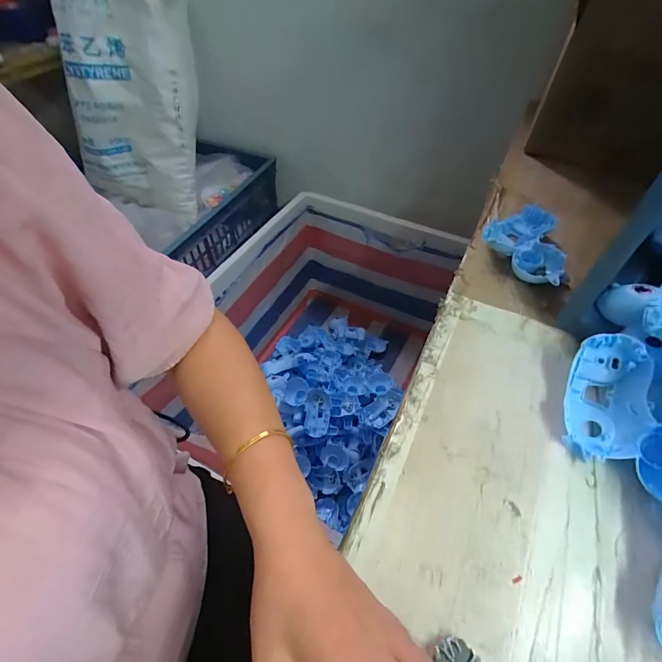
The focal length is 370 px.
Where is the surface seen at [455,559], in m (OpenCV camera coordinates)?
(0.103, 0.190, 0.307)

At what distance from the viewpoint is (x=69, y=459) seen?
0.174 meters

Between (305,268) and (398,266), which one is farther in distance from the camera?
(305,268)

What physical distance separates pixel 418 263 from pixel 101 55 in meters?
1.050

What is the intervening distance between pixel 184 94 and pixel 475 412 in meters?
1.189

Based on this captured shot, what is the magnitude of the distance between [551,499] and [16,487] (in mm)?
387

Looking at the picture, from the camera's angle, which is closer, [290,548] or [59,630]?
[59,630]

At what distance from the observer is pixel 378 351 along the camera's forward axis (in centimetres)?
126.9

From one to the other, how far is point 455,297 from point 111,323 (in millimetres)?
396

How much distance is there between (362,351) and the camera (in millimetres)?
1227

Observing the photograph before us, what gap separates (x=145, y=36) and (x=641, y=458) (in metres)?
1.377

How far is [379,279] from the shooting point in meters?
1.245

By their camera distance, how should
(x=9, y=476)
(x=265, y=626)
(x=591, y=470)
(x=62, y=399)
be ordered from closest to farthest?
(x=9, y=476), (x=62, y=399), (x=265, y=626), (x=591, y=470)

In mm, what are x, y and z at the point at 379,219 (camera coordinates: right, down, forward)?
(140, -324, 1073)

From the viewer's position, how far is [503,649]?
27.0cm

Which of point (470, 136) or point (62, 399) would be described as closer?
point (62, 399)

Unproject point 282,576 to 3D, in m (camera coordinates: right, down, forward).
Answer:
(-0.029, 0.150, 0.226)

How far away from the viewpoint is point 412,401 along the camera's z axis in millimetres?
393

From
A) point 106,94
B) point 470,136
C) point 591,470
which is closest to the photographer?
point 591,470

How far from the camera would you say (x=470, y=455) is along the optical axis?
0.358m

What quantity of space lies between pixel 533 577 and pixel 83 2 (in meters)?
1.456

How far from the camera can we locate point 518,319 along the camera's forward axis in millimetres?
462

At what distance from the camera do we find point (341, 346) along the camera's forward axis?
1218 millimetres
